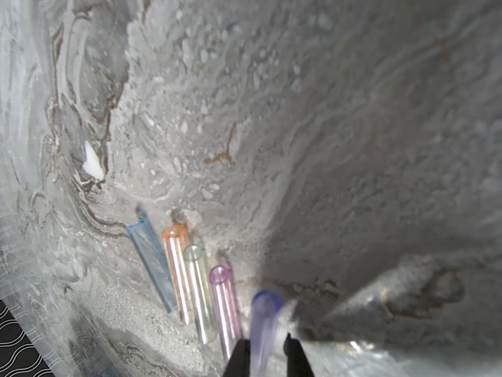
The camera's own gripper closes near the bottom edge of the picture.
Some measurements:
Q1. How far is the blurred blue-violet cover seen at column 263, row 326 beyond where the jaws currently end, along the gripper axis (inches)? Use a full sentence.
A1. The remaining forward travel before the fingers are even with the blurred blue-violet cover seen at column 263, row 326 is 0.5 inches.

